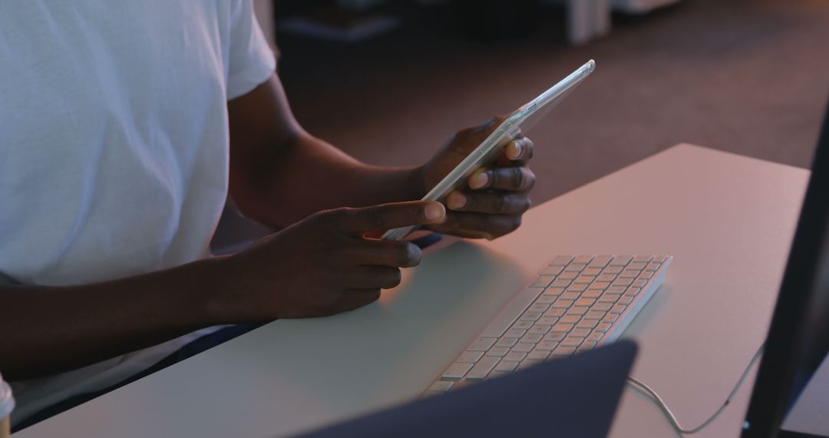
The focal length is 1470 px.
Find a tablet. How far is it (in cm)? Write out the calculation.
Location: (500, 139)
Edges: (381, 237), (592, 60)
Apparent span = √((592 − 381)² + (237 − 60)²) = 275 px
True span ≈ 22.8 cm
Distance from the camera = focal length × true span ÷ apparent span = 1470 × 22.8 ÷ 275 = 121.9 cm
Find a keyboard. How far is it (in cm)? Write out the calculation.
Location: (559, 315)
Edges: (424, 393), (668, 256)
Apparent span = √((668 − 424)² + (393 − 256)²) = 280 px
True span ≈ 22.2 cm
Distance from the camera = focal length × true span ÷ apparent span = 1470 × 22.2 ÷ 280 = 116.5 cm
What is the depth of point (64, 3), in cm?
126.5
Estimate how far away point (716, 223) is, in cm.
133.7
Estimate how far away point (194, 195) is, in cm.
142.1
